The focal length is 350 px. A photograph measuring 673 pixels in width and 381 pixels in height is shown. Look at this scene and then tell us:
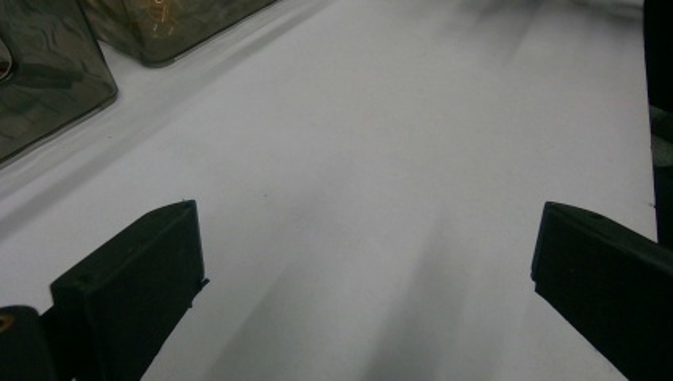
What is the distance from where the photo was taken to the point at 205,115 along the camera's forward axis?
17.5 cm

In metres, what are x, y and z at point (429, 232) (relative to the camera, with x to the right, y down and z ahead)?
(0.040, 0.018, 0.149)

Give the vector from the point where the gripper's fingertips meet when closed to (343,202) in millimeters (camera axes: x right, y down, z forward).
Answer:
(-6, -2, 39)

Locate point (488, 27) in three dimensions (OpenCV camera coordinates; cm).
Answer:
(12.2, -13.1, 27.5)

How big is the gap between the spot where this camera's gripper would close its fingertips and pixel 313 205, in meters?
0.041

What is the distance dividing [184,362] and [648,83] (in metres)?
0.361

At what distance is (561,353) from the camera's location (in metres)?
0.125

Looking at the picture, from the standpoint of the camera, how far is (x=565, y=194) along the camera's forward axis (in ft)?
0.570

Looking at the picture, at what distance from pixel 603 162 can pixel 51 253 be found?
26.5 centimetres

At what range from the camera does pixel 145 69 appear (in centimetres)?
19.0

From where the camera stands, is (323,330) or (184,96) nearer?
(323,330)

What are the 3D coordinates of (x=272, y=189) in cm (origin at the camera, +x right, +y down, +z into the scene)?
(-2.8, -0.1, 15.2)

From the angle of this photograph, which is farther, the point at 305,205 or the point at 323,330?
the point at 305,205

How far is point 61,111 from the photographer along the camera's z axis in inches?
5.99

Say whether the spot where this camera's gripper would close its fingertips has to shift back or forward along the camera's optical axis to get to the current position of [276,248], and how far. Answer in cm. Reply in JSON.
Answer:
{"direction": "forward", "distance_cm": 2.2}

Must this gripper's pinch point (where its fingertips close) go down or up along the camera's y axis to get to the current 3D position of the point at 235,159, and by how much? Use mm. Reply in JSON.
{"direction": "up", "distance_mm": 22}

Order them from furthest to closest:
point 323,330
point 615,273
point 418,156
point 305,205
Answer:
point 418,156 > point 305,205 > point 323,330 > point 615,273

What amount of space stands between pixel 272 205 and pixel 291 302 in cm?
4.3

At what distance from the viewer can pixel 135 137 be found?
0.160m

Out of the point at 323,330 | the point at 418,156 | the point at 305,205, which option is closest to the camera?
the point at 323,330

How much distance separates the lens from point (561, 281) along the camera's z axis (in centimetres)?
7.7

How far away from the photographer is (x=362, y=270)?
0.134 meters

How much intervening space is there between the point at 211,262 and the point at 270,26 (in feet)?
0.574

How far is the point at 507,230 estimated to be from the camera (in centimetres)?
15.5

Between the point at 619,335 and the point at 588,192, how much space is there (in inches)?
5.41

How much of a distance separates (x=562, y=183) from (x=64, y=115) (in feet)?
0.799

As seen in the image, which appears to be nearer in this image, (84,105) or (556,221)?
(556,221)
